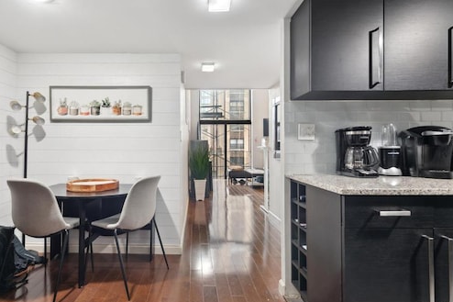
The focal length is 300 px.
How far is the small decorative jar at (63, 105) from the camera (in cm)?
337.5
